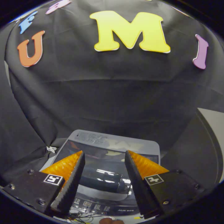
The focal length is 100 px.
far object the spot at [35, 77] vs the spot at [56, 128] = spot at [56, 128]
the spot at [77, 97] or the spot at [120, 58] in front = spot at [120, 58]
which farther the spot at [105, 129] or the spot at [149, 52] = spot at [105, 129]
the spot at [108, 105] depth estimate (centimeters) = 44.0
